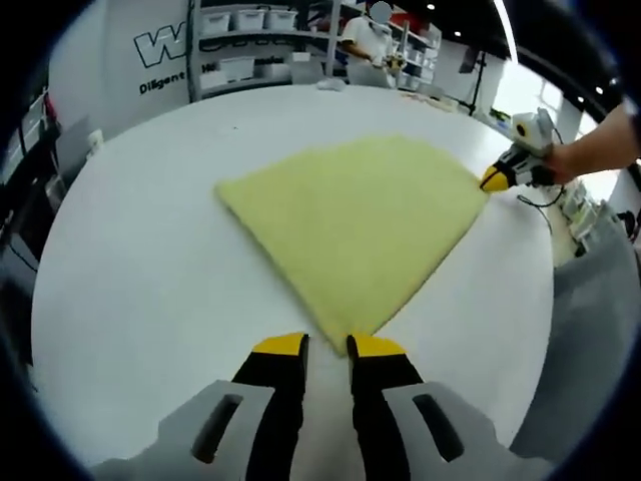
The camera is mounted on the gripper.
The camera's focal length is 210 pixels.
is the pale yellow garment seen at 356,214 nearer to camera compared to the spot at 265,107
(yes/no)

yes

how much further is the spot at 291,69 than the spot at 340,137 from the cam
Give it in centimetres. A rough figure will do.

Depth difference is 133 centimetres.

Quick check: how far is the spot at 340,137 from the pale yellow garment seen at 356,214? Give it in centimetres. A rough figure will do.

That's roughly 21 centimetres.

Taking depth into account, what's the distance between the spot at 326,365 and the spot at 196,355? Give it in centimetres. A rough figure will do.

They're about 8 centimetres apart.

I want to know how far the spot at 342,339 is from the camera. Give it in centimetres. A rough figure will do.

It's about 12 centimetres away.

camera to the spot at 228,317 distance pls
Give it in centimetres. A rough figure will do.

The camera is 13 centimetres from the spot at 228,317.

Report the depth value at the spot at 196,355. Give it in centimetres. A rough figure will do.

I'd say 10 centimetres.

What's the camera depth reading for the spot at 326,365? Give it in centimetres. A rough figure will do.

It's 11 centimetres away.

